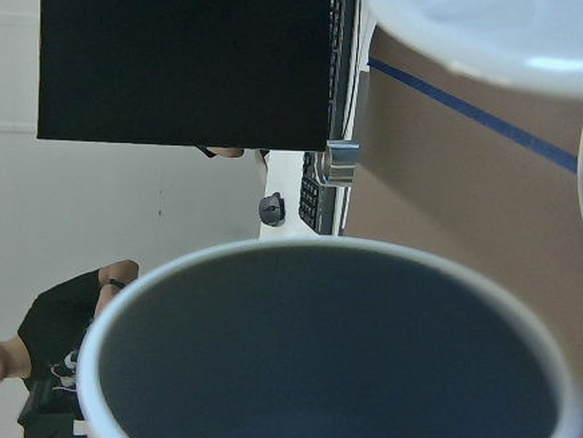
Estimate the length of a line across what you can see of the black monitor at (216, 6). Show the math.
Real size ≈ 31.8 cm
Endpoints: (40, 2), (331, 9)
Size in pixels = √((331 − 40)² + (9 − 2)²) = 291 px
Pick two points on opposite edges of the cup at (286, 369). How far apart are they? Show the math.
Real size ≈ 9.6 cm
Endpoints: (78, 369), (567, 369)
Size in pixels = 567 − 78 = 489 px
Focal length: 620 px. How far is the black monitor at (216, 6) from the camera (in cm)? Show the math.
Depth = focal length × real size / size in pixels = 620 × 31.8 / 291 = 67.8 cm
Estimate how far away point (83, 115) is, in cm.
62.6
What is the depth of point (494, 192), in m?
0.460
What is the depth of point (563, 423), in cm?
11.1
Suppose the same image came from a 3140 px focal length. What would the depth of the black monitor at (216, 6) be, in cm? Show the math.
Depth = focal length × real size / size in pixels = 3140 × 31.8 / 291 = 343.1 cm
